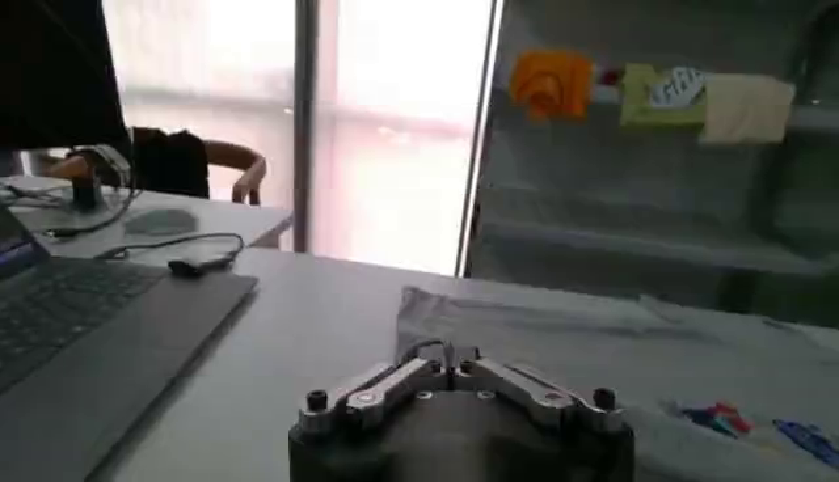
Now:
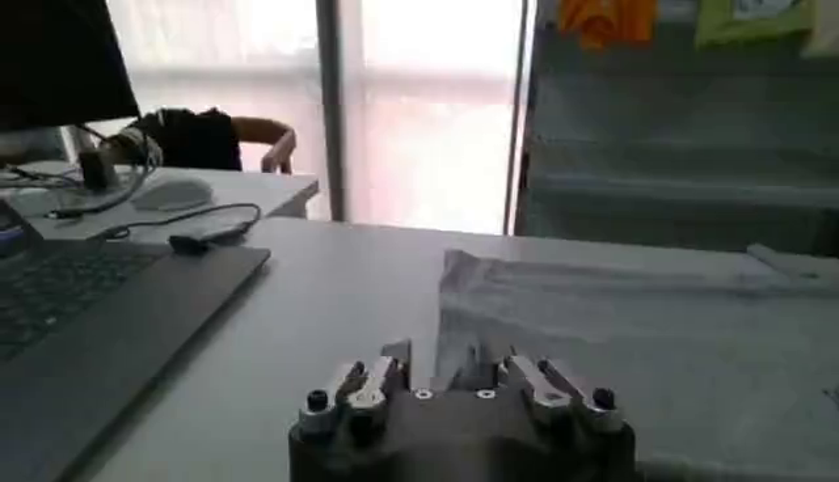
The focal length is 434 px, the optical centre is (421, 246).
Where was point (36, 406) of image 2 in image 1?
[83, 395]
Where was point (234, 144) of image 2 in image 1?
[203, 167]
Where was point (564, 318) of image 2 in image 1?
[494, 346]
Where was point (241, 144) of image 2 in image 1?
[210, 167]
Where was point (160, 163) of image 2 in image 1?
[128, 181]
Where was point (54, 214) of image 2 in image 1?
[51, 232]
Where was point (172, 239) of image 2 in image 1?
[172, 263]
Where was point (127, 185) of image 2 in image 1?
[113, 207]
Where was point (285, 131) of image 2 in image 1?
[256, 159]
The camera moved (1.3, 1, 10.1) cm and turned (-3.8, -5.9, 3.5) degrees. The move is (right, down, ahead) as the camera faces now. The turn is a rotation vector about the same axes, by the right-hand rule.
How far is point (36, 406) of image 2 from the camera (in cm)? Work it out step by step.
Match in image 1: (83, 395)
Lens distortion: small
Corrected for the turn = (83, 395) rotated by (3.8, 5.9, -3.5) degrees = (163, 372)
Disparity in x = 163 - 36 = 127 px
Pixels from centre = 163 - 421 = -258 px
Depth = (focal length * move right - pixels from centre * move ahead) / disparity = (434 * 1.3 - (-258) * 10.1) / 127 = (564.2 - (-2605.8)) / 127 = 3170 / 127 = 25.0 cm
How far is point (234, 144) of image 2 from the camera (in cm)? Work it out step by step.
Match in image 1: (203, 167)
Lens distortion: small
Corrected for the turn = (203, 167) rotated by (3.8, 5.9, -3.5) degrees = (249, 153)
Disparity in x = 249 - 234 = 15 px
Pixels from centre = 249 - 421 = -172 px
Depth = (focal length * move right - pixels from centre * move ahead) / disparity = (434 * 1.3 - (-172) * 10.1) / 15 = (564.2 - (-1737.2)) / 15 = 2301.4 / 15 = 153.4 cm
